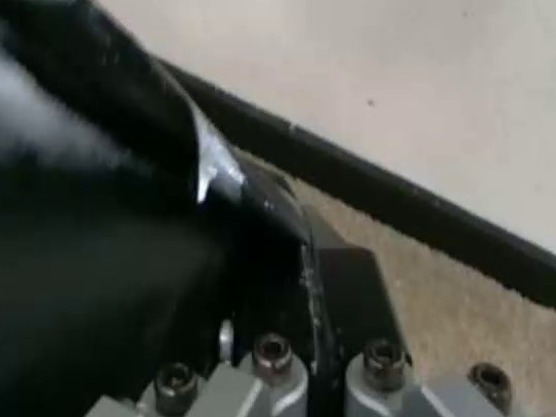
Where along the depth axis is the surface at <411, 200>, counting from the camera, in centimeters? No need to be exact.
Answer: Roughly 53 cm
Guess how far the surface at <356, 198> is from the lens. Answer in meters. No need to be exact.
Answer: Roughly 0.55 m
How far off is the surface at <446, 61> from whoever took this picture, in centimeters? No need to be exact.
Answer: Roughly 42 cm
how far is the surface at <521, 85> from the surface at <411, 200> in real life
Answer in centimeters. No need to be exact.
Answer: Roughly 15 cm
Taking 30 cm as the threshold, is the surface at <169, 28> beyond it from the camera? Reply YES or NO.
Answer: YES
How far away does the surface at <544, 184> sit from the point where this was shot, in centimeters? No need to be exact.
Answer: Roughly 46 cm
